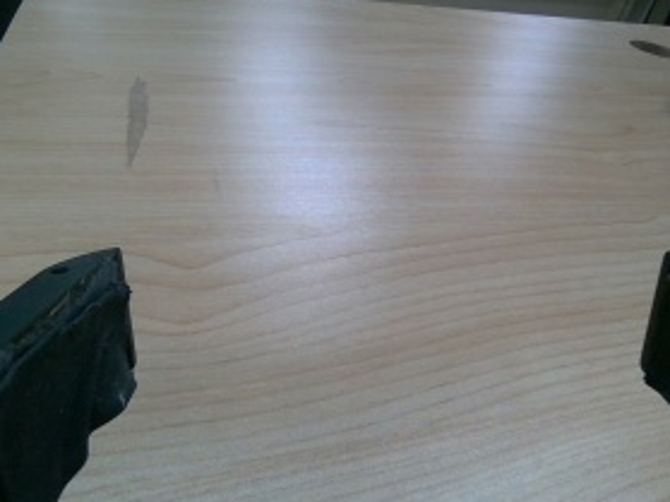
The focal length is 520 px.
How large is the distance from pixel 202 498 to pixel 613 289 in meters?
0.169

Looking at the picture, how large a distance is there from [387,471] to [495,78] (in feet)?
1.051

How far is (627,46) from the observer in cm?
50.5

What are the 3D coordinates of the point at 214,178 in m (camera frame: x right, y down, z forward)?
(-0.052, -0.031, 0.225)

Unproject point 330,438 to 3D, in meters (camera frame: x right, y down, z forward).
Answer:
(-0.001, 0.050, 0.138)

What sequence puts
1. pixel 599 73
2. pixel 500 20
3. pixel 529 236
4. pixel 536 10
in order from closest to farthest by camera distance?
pixel 529 236, pixel 599 73, pixel 500 20, pixel 536 10

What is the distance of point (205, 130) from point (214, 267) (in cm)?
10.1

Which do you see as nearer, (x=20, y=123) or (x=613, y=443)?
(x=613, y=443)

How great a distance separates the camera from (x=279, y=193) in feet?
0.734

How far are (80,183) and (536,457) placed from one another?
19.1 cm

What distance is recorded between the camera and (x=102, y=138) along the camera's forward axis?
0.237 meters

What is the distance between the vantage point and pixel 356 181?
239mm

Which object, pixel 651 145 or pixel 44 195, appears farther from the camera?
pixel 651 145

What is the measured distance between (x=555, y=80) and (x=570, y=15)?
1620mm

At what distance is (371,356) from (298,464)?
4.3 centimetres

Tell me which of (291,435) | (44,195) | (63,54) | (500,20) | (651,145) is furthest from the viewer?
(500,20)

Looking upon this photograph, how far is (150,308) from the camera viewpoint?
0.164m

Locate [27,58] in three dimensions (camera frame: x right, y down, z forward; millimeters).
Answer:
(-172, -107, 291)

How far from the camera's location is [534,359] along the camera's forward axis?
0.170 m

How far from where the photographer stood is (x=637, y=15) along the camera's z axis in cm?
170.9

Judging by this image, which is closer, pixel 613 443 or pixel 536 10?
pixel 613 443

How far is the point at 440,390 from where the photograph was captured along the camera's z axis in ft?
0.508

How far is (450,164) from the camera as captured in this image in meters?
0.266
